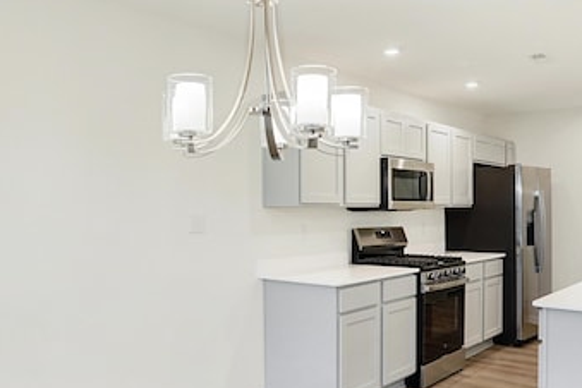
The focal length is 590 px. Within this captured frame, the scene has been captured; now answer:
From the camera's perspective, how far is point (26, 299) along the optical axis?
2.83m

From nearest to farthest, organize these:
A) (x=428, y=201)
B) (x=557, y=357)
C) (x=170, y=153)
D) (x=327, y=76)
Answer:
(x=327, y=76) → (x=557, y=357) → (x=170, y=153) → (x=428, y=201)

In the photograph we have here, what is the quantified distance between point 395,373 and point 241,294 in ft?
4.10

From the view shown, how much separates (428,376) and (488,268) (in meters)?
1.62

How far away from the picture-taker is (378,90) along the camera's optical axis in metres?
5.42

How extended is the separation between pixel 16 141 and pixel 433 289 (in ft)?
10.2

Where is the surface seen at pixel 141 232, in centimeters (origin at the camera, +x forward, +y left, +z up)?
(334, 86, -23)

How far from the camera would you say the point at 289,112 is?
1.85 metres

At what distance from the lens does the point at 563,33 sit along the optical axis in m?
3.97

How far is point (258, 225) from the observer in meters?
4.08

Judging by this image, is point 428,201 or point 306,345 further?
point 428,201

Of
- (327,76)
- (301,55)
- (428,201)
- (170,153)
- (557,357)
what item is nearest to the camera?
(327,76)

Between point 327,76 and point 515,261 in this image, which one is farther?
point 515,261

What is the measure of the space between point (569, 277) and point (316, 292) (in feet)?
13.8

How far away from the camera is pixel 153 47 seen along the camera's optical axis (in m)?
3.47

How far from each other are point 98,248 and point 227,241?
0.95 meters

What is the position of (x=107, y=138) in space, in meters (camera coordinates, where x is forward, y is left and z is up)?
(3.20, 1.01, 0.30)

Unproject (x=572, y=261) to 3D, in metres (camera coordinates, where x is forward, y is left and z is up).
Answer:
(6.68, -3.17, -0.77)

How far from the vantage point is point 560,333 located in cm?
275

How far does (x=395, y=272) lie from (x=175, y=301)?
165 centimetres

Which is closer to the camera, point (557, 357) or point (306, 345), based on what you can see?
point (557, 357)

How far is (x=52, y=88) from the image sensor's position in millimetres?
2980

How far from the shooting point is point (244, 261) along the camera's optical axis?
13.0 feet
